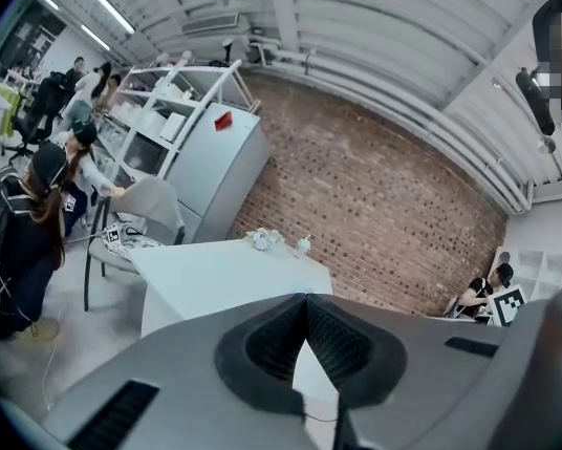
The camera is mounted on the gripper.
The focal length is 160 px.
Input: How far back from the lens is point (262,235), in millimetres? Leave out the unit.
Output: 915
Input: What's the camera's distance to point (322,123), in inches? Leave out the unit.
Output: 60.1
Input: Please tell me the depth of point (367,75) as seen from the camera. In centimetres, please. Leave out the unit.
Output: 100.0
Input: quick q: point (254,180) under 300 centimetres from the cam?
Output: Yes
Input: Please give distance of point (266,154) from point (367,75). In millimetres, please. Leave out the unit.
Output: 1285
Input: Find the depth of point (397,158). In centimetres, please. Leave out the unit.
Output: 135.7
